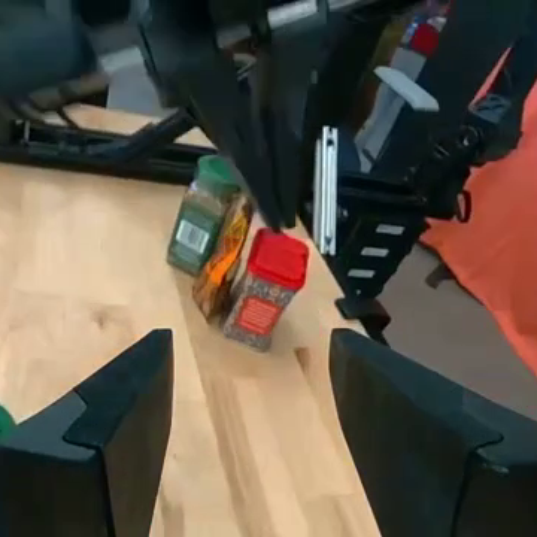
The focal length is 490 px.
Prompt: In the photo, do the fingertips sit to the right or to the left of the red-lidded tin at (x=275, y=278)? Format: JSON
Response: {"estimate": "left"}

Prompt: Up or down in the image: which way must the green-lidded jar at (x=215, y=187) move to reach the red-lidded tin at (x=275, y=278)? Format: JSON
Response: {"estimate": "down"}

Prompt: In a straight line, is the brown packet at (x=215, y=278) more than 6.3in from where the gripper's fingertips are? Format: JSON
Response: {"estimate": true}

